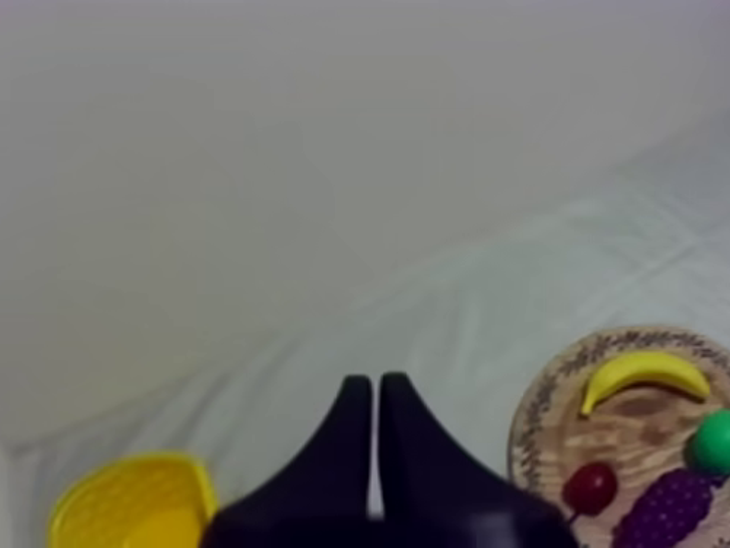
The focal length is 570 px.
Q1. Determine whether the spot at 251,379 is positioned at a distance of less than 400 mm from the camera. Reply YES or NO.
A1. NO.

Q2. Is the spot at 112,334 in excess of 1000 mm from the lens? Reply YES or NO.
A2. NO.

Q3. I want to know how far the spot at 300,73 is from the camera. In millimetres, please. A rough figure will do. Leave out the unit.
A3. 577

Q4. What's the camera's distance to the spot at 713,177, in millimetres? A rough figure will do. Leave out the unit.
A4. 828

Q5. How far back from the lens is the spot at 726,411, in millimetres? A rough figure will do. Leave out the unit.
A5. 492

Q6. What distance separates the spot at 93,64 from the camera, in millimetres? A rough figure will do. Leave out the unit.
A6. 472

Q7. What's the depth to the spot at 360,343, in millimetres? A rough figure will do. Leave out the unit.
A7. 735

